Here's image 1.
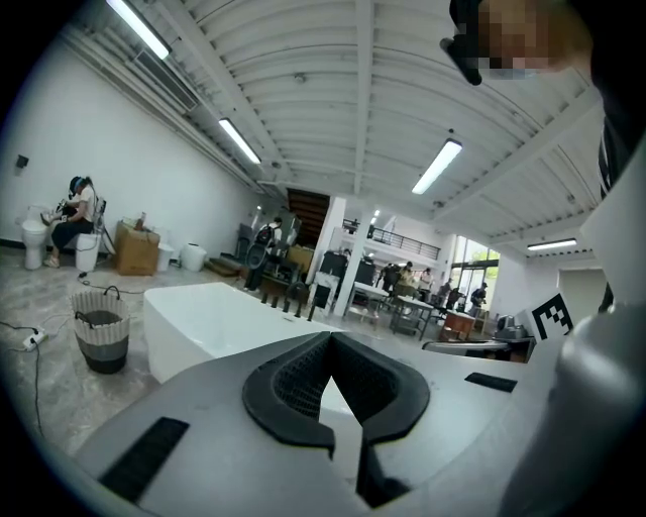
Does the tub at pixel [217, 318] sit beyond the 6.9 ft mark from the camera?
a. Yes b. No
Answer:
b
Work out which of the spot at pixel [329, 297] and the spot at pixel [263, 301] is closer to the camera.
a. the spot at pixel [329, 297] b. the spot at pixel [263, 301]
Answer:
b
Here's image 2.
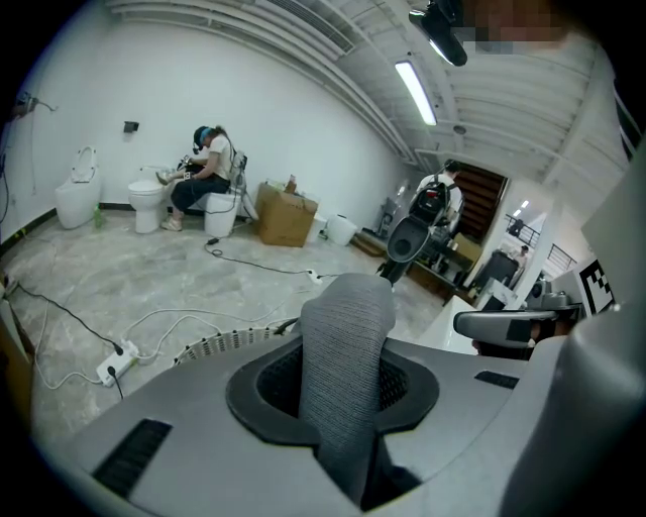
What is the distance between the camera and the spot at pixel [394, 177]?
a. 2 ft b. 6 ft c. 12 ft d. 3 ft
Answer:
c
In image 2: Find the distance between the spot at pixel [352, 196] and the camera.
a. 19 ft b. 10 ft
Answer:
b
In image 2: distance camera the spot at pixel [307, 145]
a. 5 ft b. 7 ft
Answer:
b
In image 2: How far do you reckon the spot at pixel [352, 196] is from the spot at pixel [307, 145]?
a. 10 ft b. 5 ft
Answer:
b
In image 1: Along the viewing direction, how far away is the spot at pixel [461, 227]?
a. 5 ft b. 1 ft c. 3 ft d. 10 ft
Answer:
d
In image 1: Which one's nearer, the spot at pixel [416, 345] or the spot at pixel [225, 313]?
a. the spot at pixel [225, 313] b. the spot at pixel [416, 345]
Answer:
a
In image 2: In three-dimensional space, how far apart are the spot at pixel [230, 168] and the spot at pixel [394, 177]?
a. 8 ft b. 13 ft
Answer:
b
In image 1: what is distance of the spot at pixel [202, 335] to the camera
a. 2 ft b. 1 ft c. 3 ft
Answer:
c
